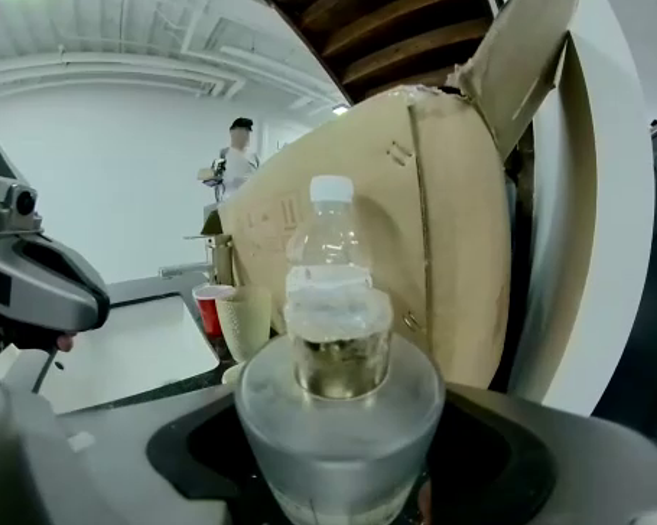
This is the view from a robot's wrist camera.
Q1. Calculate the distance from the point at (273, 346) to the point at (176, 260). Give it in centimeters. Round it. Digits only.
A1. 258

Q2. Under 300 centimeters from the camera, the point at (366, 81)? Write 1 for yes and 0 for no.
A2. 1

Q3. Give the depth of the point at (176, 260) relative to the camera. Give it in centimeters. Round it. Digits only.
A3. 212

